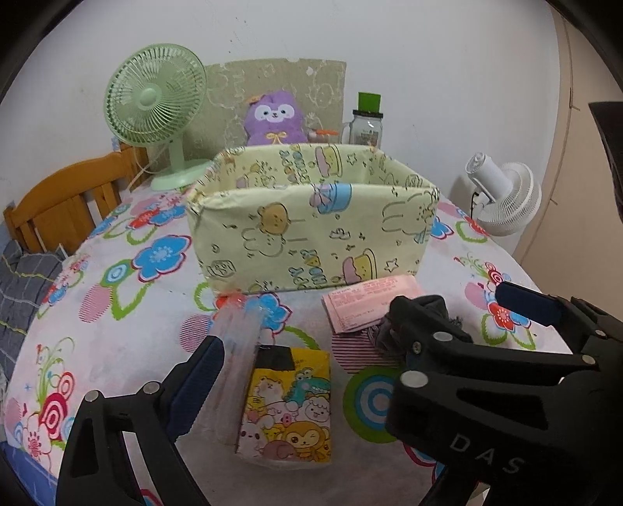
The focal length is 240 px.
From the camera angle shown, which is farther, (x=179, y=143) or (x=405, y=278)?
(x=179, y=143)

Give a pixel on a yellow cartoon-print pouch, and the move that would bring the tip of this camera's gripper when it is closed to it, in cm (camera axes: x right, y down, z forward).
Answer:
(290, 409), offset (-1.3, 4.0, -1.5)

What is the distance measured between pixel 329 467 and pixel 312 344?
9.2cm

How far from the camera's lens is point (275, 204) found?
0.15m

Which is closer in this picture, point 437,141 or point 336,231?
point 336,231

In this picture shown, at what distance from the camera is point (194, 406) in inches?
2.94

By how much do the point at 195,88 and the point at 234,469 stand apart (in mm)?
521

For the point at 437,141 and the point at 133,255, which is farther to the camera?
the point at 437,141

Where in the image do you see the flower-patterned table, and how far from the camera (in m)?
[128,331], 0.167 m

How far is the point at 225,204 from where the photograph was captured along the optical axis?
0.463ft

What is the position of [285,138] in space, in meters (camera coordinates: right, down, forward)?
(-0.062, -0.289, 0.459)

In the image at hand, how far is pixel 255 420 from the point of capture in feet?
0.35

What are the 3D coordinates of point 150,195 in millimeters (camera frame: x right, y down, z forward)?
(-352, -163, 407)

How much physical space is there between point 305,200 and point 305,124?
53.3 cm

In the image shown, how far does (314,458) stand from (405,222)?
17.5 centimetres

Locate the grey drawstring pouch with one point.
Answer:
(385,331)

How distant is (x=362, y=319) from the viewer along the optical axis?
178 mm

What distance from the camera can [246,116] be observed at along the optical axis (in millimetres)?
463

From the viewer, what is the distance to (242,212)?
14.7cm

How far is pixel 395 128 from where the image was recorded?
589mm
